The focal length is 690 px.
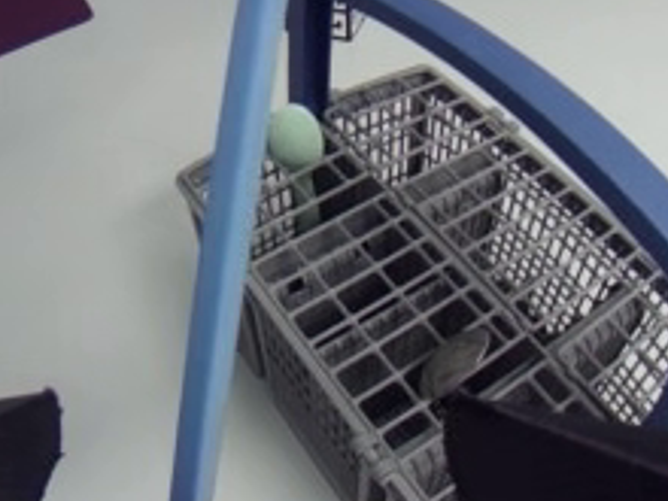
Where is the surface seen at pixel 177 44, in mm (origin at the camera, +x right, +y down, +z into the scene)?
(-136, -183, 580)

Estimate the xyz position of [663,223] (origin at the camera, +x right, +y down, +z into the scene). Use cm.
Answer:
(8.4, -0.6, 16.1)

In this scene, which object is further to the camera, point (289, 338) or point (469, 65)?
point (289, 338)

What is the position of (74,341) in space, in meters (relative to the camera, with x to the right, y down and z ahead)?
(-0.154, 0.055, 0.390)

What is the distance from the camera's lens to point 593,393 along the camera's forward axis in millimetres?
233

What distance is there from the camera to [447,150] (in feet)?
1.07

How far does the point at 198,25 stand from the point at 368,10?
1.351 ft

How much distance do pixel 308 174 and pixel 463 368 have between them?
0.375 ft

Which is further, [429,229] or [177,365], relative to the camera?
[177,365]

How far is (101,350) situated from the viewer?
386mm

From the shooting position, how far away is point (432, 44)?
0.21 m

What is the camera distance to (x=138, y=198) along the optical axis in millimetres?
463

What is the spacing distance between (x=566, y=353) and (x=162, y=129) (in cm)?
36.4

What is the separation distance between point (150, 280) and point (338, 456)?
185 mm

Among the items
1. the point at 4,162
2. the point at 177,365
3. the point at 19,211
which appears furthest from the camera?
the point at 4,162

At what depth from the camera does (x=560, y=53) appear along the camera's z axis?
1.845 ft

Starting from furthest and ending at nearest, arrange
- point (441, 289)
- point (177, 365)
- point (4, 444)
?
1. point (177, 365)
2. point (441, 289)
3. point (4, 444)

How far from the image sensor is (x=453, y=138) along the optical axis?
32.2 centimetres

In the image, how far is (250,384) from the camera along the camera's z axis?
0.37 m

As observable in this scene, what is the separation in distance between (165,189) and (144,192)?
0.050ft

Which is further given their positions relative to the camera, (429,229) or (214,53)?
(214,53)

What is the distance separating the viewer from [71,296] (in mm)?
411

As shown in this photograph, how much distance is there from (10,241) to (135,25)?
26.7 centimetres
